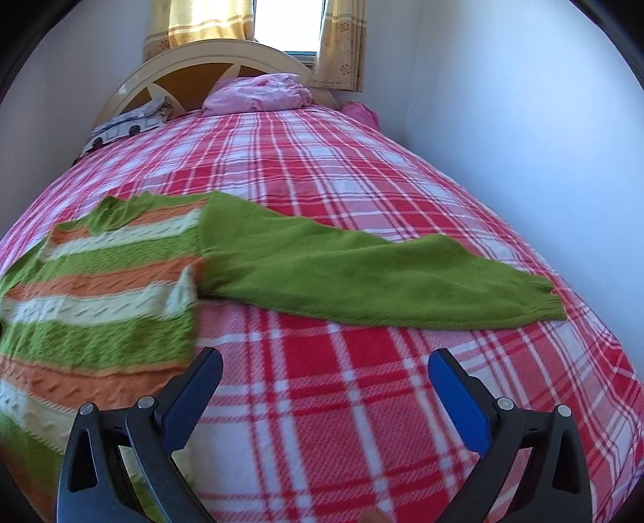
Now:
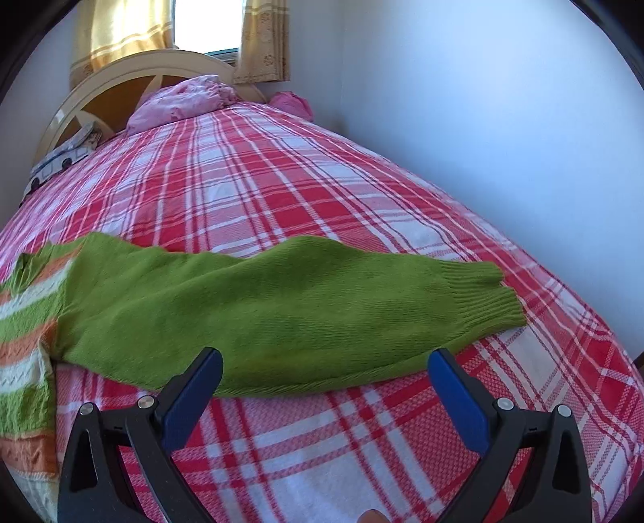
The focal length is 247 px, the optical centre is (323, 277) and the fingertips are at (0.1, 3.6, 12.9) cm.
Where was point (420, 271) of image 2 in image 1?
[507, 272]
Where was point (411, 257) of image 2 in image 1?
[499, 263]
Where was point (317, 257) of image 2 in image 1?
[450, 250]
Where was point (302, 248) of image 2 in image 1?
[443, 242]
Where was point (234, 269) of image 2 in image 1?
[397, 247]
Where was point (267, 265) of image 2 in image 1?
[424, 248]
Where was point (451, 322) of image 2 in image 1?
[527, 305]
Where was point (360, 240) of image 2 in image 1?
[466, 246]
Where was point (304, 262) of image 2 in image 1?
[445, 251]
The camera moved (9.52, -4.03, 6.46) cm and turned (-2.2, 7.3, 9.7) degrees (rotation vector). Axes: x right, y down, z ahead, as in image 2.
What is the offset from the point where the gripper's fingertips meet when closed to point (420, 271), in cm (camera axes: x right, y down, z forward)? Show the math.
Same point in image 1: (507, 272)
Lens distortion: too large to triangulate
Depth by eye ≈ 17.6 cm
Right of the camera ≈ 7.3 cm
Down from the camera ≈ -0.4 cm
Offset = (right, down, depth) − fingertips = (7.3, -0.4, 17.6) − (0.1, 3.6, 12.9) = (7.2, -4.0, 4.7) cm
Between the fingers? no
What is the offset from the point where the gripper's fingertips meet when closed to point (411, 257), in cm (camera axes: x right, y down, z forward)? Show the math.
Same point in image 1: (499, 263)
Lens distortion: too large to triangulate
Depth by eye ≈ 19.0 cm
Right of the camera ≈ 7.0 cm
Down from the camera ≈ -1.6 cm
Offset = (right, down, depth) − fingertips = (7.0, -1.6, 19.0) − (0.1, 3.6, 12.9) = (6.9, -5.2, 6.1) cm
Between the fingers? no
